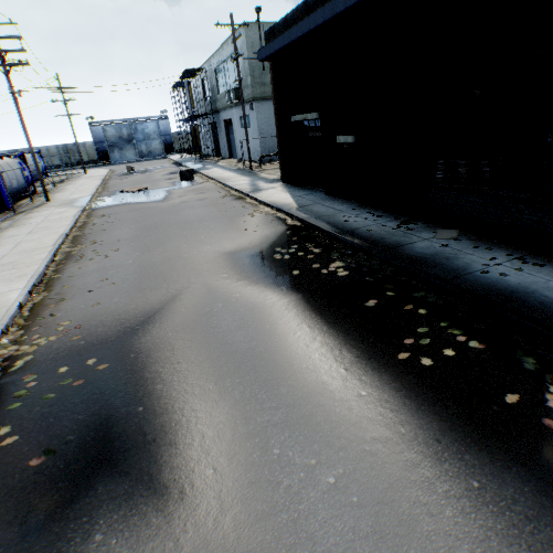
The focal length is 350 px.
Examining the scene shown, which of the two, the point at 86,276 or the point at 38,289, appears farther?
the point at 86,276

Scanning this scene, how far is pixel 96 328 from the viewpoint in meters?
6.74

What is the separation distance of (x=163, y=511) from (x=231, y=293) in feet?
14.5

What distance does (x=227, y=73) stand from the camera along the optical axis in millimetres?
30518

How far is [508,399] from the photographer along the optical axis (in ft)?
13.6

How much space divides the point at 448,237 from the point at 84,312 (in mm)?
8355

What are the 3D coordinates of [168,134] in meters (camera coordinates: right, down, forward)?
(-17.47, -23.26, 55.59)

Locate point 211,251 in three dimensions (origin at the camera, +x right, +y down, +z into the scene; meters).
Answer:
(-1.86, -0.78, 10.11)

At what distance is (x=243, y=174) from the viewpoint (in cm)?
2336

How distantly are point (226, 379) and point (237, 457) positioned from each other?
1271 millimetres

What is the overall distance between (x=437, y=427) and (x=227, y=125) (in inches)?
1449

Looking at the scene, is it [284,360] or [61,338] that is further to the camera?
[61,338]

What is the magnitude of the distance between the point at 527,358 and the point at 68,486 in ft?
18.3

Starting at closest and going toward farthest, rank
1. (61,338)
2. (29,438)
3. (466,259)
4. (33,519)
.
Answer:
(33,519) < (29,438) < (61,338) < (466,259)

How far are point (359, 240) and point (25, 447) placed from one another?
747cm

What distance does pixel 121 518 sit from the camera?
3452 mm

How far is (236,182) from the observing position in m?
20.4

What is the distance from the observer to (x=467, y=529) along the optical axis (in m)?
3.02

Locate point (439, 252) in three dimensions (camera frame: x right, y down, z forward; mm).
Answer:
(3607, -572, 7716)

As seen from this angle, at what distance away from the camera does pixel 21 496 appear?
3.78 metres

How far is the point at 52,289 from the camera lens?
8.74 meters

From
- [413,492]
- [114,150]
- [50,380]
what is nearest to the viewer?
[413,492]

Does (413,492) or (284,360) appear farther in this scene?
(284,360)
